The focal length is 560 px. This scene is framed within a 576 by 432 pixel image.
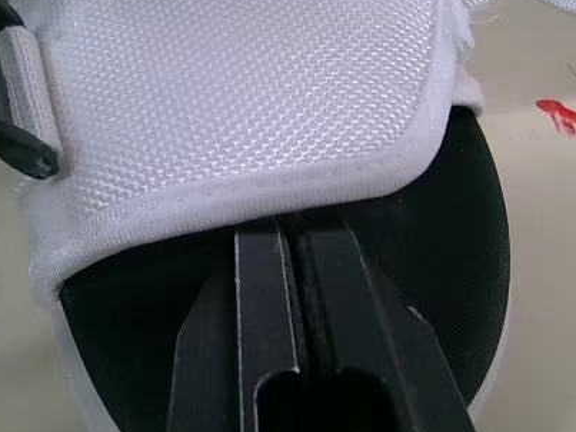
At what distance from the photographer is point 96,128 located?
90mm

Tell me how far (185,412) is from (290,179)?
40 mm

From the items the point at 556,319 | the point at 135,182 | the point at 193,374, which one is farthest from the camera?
the point at 556,319

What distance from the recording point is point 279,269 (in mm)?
75

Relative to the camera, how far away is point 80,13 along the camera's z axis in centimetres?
10.2

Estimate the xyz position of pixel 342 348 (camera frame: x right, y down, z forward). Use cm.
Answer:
(0.6, 1.4, 6.2)

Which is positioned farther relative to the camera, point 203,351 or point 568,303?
point 568,303

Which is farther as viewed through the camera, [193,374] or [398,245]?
[398,245]

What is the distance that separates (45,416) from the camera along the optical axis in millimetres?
93

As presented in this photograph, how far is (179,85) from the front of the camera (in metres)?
0.09

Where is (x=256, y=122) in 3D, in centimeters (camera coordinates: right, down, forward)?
(-0.5, -1.5, 8.7)

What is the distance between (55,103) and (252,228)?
1.69 inches

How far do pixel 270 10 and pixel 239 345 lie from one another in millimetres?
61

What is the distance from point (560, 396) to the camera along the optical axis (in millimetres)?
108

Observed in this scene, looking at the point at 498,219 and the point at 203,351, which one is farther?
the point at 498,219

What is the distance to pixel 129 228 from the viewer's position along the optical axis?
83 mm

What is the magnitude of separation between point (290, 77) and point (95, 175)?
0.04 metres

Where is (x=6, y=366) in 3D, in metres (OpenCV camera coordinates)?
(-0.050, 0.027, 0.097)

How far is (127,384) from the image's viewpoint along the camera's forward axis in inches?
3.56

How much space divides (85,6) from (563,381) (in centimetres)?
11.4

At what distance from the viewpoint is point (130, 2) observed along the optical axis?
10.1 centimetres

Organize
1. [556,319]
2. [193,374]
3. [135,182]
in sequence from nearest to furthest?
1. [193,374]
2. [135,182]
3. [556,319]

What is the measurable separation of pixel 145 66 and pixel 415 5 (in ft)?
0.17
